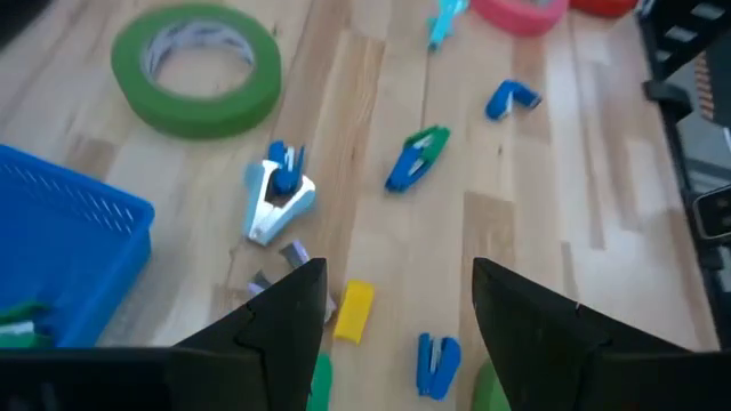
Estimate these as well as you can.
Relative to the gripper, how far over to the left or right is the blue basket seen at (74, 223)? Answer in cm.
left: 19.6 cm
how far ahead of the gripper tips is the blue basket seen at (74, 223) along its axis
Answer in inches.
4.6 in
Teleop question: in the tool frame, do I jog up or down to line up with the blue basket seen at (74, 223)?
down
